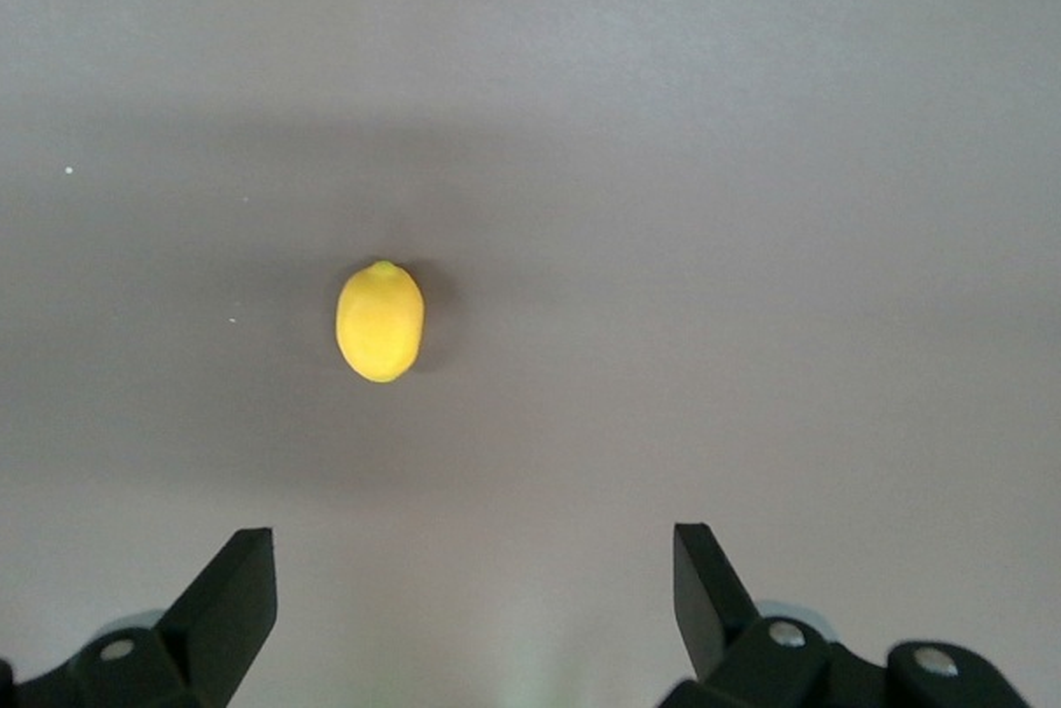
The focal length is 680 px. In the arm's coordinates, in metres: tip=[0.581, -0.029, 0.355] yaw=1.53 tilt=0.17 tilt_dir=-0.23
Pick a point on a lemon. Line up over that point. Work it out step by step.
Lemon: pixel (380, 312)
Spot straight below the gripper: (514, 236)
Gap right in the image ≈ -0.094 m
Gap up in the image ≈ -0.045 m
Image right, in the arm's axes = (cos(yaw), sin(yaw)) = (cos(1.53), sin(1.53)) = (0.041, 0.999)
Image up, in the arm's axes = (-sin(yaw), cos(yaw)) = (-0.999, 0.041)
Move = gap right × image right + gap up × image up = -0.094 × (0.041, 0.999) + (-0.045) × (-0.999, 0.041) = (0.041, -0.096) m
Target = tip + move = (0.581, -0.029) + (0.041, -0.096) = (0.622, -0.125) m
Length of the move = √(0.041² + (-0.096)²) = 0.104 m
Already lined up (within 0.02 m)? 0.104 ≥ 0.02, so no
